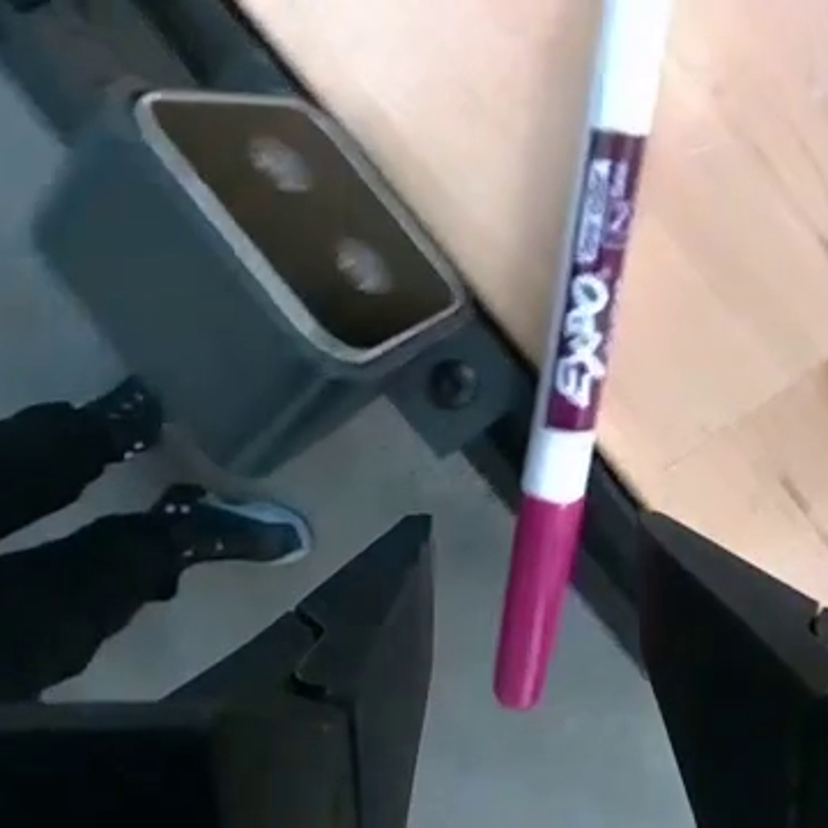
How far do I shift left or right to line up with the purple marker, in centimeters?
right: 0.6 cm
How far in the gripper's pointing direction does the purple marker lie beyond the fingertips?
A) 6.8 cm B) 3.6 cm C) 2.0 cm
C)
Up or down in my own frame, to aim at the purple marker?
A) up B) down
A)
